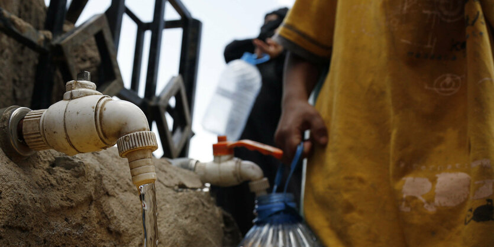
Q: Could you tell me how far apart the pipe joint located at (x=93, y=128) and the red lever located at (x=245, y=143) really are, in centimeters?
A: 27.4
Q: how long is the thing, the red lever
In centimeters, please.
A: 8.8
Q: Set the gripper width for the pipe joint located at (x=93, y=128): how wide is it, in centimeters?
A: 5.4
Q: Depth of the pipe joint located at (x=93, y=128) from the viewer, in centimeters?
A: 58.6
